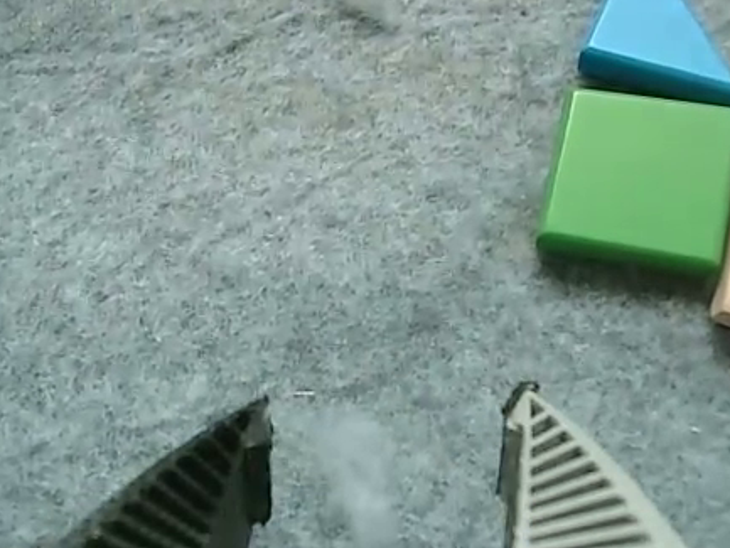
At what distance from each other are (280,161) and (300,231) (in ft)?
0.063

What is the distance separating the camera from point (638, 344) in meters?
0.159

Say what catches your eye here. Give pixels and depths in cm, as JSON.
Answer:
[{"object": "small blue triangle", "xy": [654, 32], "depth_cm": 16.9}, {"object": "green square", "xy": [643, 177], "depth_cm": 15.9}]

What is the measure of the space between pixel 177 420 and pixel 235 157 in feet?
0.213

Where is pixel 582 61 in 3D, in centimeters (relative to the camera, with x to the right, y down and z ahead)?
(4.7, -4.6, 17.3)

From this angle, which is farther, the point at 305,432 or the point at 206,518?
the point at 305,432

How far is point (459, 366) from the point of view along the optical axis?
0.163 m

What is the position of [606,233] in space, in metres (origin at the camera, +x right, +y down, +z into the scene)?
(0.048, -0.008, 0.157)

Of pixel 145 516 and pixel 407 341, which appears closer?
pixel 145 516

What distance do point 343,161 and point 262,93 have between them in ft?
0.094

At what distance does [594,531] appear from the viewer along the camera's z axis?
0.098m

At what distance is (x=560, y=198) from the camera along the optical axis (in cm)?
16.0

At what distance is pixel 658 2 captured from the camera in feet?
0.563

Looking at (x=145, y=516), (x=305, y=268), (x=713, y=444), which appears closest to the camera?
(x=145, y=516)

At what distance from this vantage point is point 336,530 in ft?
0.514

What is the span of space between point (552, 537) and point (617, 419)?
0.206 feet

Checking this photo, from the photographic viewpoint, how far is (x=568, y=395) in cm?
15.8

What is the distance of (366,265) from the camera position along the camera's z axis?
17.2cm
